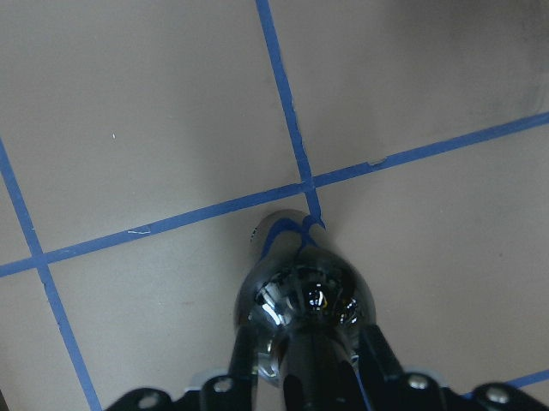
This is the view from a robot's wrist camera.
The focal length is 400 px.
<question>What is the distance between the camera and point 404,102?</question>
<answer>About 33.8cm.</answer>
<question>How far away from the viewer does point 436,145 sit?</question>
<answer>34.4cm.</answer>
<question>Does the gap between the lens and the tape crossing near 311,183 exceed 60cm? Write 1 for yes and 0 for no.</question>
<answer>0</answer>
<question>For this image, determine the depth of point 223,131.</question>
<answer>33.5cm from the camera.</answer>
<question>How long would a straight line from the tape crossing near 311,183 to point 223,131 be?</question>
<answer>It's about 8.7cm.</answer>
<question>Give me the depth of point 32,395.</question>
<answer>Somewhere near 36.4cm.</answer>
